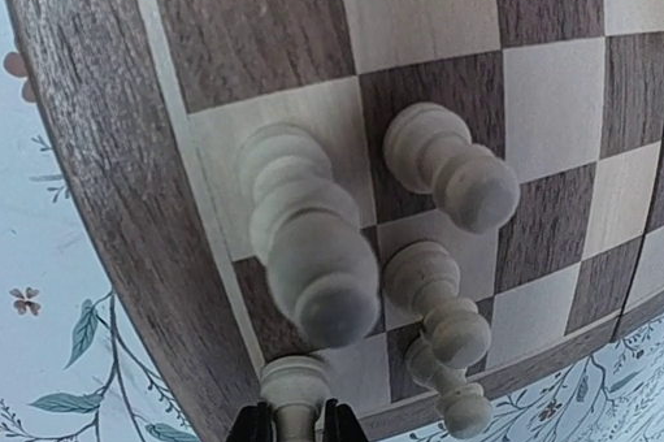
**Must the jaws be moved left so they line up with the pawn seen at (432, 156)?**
No.

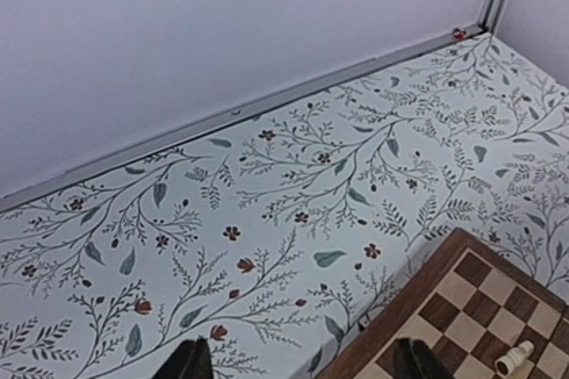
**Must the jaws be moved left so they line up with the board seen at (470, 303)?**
No.

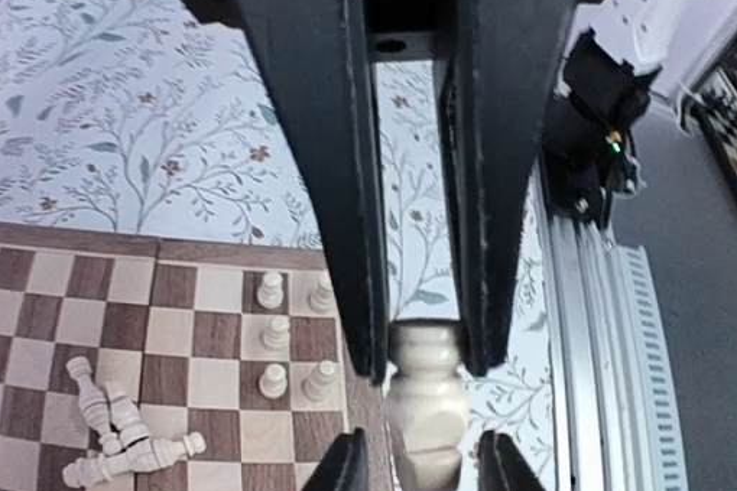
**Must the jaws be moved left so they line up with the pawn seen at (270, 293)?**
Yes.

